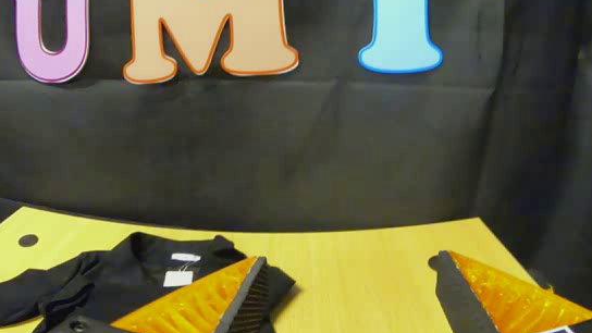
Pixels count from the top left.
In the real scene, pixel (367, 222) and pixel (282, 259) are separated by 20.8 cm, point to point.
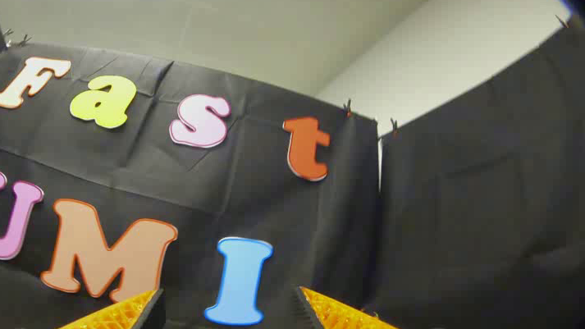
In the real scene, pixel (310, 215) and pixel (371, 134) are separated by 60.9 cm, point to point.
